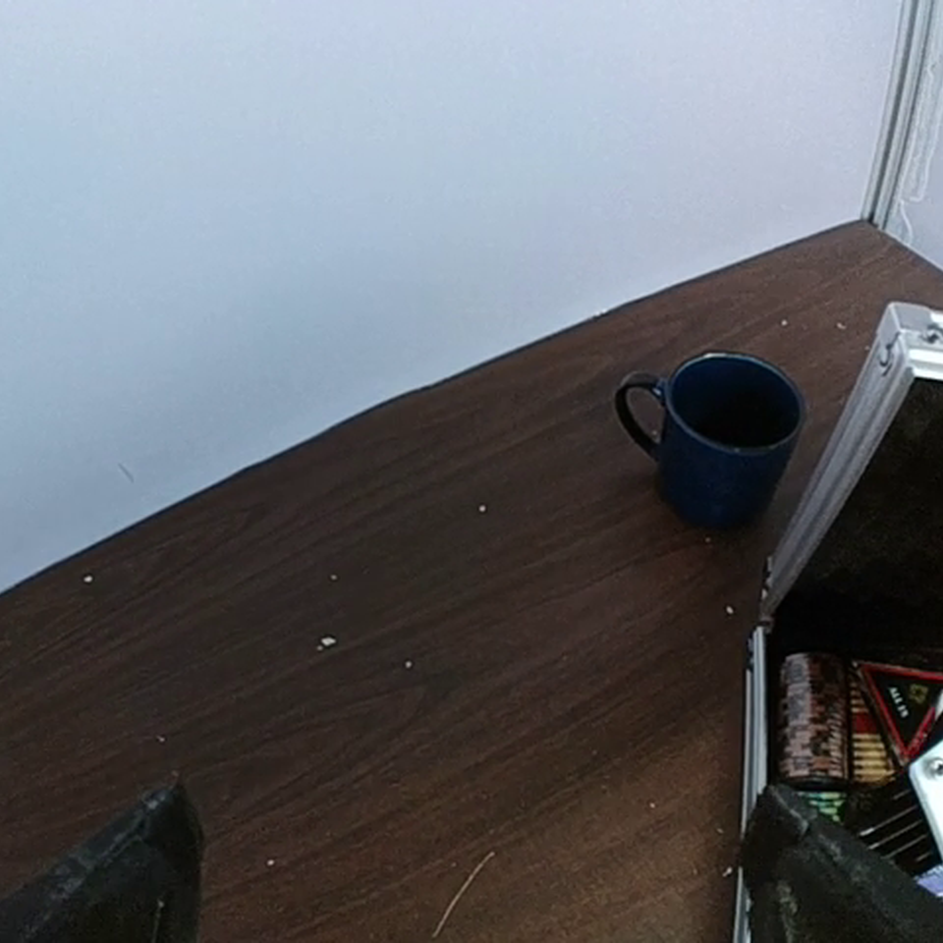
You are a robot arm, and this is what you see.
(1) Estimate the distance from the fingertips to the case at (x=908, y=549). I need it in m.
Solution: 0.277 m
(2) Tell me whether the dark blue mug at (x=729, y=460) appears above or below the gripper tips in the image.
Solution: above
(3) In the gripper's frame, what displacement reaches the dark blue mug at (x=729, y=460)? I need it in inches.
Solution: 5.9 in to the right; 1.8 in down; 10.9 in forward
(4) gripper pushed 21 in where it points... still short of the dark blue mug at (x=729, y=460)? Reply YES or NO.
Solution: NO
